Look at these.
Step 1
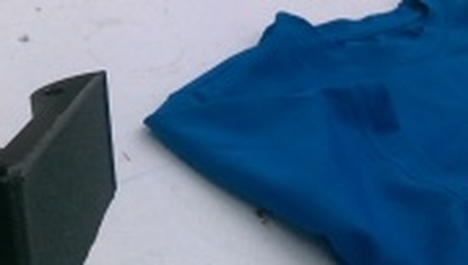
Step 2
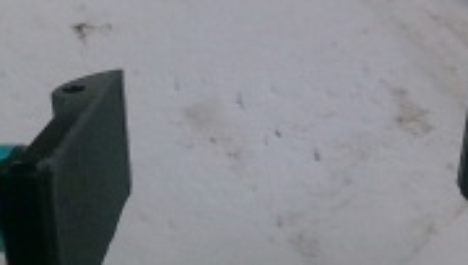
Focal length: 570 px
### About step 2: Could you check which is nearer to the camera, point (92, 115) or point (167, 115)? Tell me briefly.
That would be point (92, 115).

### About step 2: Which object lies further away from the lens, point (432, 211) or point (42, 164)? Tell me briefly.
Point (432, 211), it's more distant.

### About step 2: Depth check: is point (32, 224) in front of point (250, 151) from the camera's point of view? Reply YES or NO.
YES

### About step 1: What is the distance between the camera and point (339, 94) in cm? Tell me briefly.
The camera is 26.3 cm from point (339, 94).

